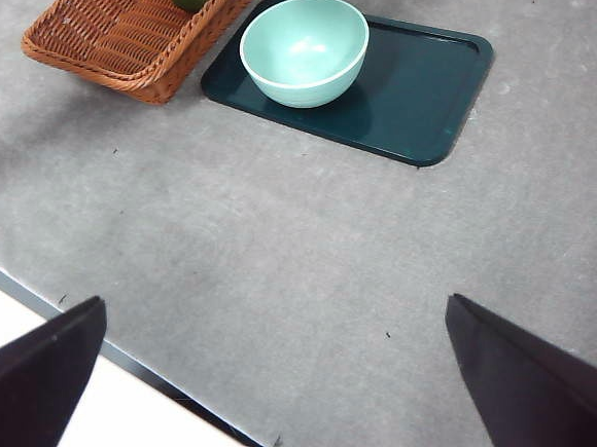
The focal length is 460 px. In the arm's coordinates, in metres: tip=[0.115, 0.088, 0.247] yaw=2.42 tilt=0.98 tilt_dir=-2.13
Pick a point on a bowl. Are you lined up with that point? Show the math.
Bowl: at (305, 49)
Going straight down, the gripper lands at: (353, 433)
Offset right in the picture: about -0.018 m
Offset up in the picture: about 0.353 m
Picture right, in the arm's axes = (cos(yaw), sin(yaw)) = (cos(2.42), sin(2.42)) = (-0.751, 0.661)
Picture up, in the arm's axes = (-sin(yaw), cos(yaw)) = (-0.661, -0.751)
Move = offset right * picture right + offset up * picture up = -0.018 * (-0.751, 0.661) + 0.353 * (-0.661, -0.751) = (-0.220, -0.277) m
Target = tip + move = (0.115, 0.088) + (-0.220, -0.277) = (-0.105, -0.189) m
Distance to move = sqrt((-0.220)^2 + (-0.277)^2) = 0.354 m
Lined up (within 0.02 m)? 0.354 >= 0.02, so no
